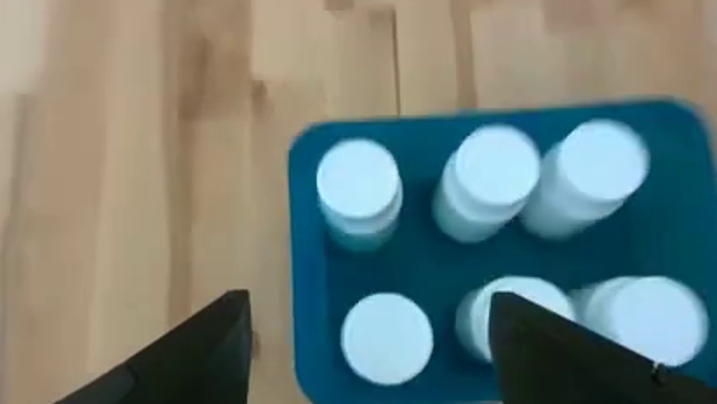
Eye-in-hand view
[request] How far into the scene is the spot at pixel (352, 150), counting from the camera?
[reply] approx. 24.8 centimetres
[request] Which would the camera see as farther away: the spot at pixel (420, 138) or the spot at pixel (61, 65)?
[reply] the spot at pixel (61, 65)
[request] How much larger is the depth of the spot at pixel (415, 277) than that of the spot at pixel (521, 289)?
[reply] approx. 7.4 centimetres
[request] Tell me the distance between the camera and the spot at pixel (143, 309).
[reply] approx. 30.3 centimetres
[request] For this image, determine the depth of the spot at pixel (239, 324).
[reply] approx. 8.9 centimetres
[request] How far is the spot at pixel (61, 65) from the spot at pixel (239, 324)?
[reply] approx. 31.9 centimetres
